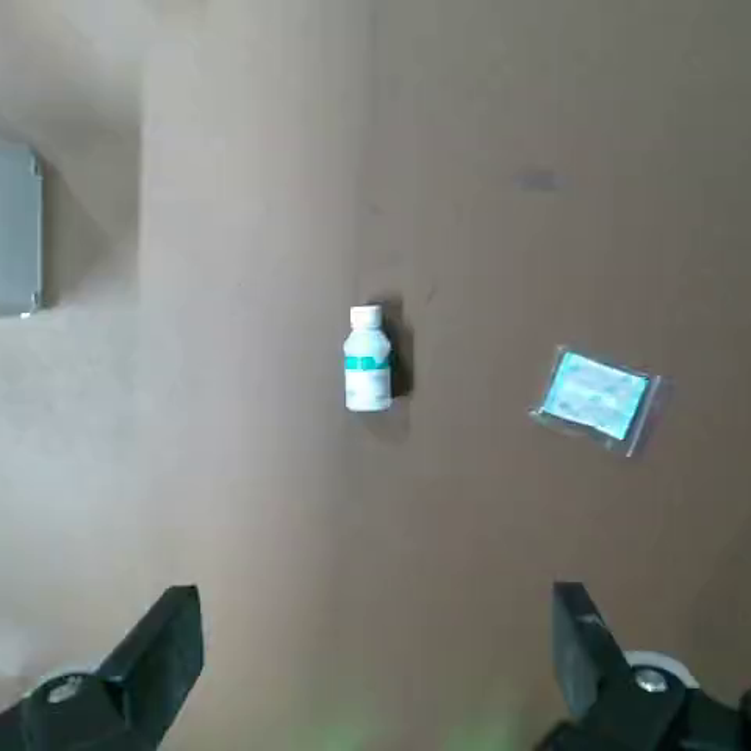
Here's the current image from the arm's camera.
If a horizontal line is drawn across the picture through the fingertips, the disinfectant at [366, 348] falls above it.
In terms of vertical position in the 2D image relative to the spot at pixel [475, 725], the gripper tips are further up.
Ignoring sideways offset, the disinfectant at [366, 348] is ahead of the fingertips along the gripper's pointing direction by 0.43 m.
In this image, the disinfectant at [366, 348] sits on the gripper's left.
